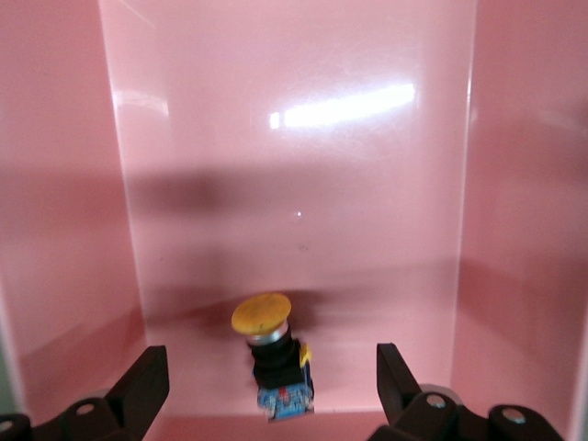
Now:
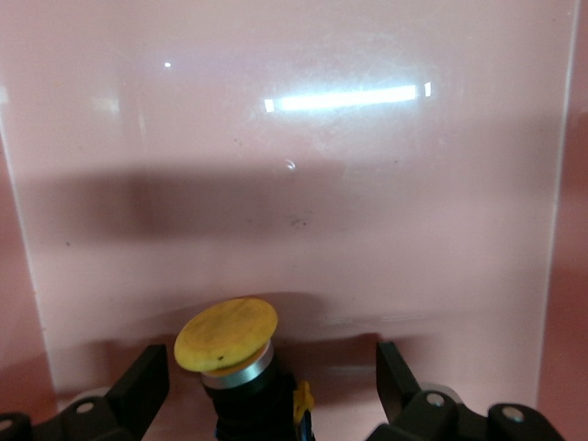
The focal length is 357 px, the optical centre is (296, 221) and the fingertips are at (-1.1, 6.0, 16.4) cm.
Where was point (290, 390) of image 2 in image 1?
[298, 349]
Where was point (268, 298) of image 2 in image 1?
[285, 292]
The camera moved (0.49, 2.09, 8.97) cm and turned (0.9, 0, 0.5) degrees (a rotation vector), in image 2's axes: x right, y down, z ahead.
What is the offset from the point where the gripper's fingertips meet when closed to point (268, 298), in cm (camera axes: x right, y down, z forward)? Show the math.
In image 1: (285, 292)
Lens distortion: small, but the parallax is too slight for a reliable depth
Estimated depth ≈ 14.8 cm
Right of the camera = (x − centre x) × depth ÷ focal length = (268 − 296) × 14.8 ÷ 357 = -1.2 cm
Down from the camera = (y − centre y) × depth ÷ focal length = (298 − 221) × 14.8 ÷ 357 = 3.2 cm
From the fingertips = (right, down, depth) − fingertips = (-1.2, 3.2, 14.8) − (-1.1, 6.0, 16.4) = (-0.1, -2.8, -1.6) cm
Would closing now pinch that exact spot? no
